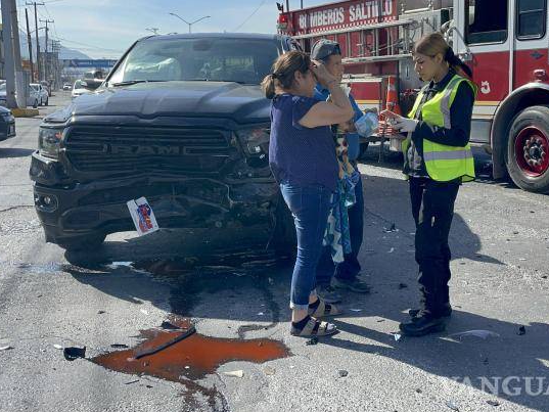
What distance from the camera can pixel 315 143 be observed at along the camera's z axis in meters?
4.30

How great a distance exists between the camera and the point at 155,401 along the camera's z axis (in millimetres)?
3645

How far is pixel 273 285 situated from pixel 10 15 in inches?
1008

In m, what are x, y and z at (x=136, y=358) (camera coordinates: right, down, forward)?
(-0.77, 0.85, 4.21)

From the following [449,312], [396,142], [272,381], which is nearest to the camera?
[272,381]

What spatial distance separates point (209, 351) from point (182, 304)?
961mm

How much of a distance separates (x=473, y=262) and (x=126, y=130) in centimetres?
302

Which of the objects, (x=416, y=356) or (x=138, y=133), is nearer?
(x=416, y=356)

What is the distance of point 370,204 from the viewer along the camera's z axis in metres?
8.87

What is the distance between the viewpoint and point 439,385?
3.75 metres

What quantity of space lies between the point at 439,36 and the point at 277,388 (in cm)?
225

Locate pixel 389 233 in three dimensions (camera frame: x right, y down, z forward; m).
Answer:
(1.13, 0.27, 7.29)

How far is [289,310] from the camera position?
5.02m

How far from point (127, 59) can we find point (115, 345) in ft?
12.0

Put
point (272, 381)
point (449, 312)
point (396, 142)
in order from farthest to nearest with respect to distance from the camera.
point (396, 142), point (449, 312), point (272, 381)

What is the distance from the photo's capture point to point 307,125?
4.21 meters

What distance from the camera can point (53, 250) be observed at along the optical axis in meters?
6.83

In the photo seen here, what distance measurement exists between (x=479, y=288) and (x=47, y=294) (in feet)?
10.4

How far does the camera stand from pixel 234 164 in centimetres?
530

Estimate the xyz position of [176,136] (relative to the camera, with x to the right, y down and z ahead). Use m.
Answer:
(-0.70, -0.50, 5.36)

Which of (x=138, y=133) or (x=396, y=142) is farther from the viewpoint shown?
(x=396, y=142)

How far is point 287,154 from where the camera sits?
4287 mm

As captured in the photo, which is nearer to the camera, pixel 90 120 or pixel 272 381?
pixel 272 381
